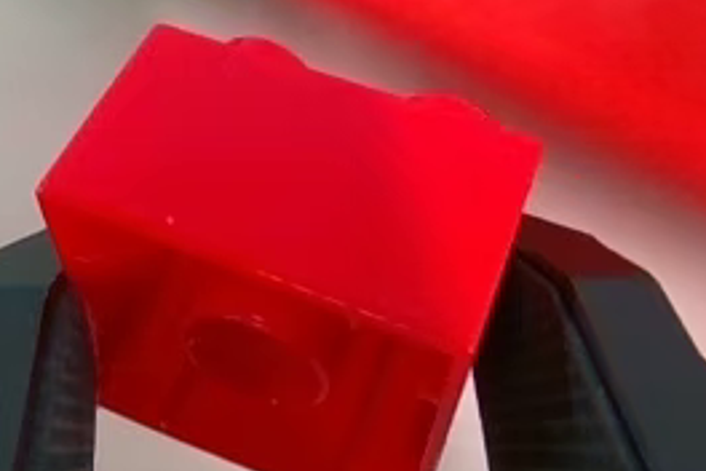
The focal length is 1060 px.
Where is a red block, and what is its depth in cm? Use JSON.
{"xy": [287, 271], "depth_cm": 7.6}
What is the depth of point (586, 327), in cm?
7.4
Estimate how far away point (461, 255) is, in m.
0.077
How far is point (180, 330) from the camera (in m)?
0.084
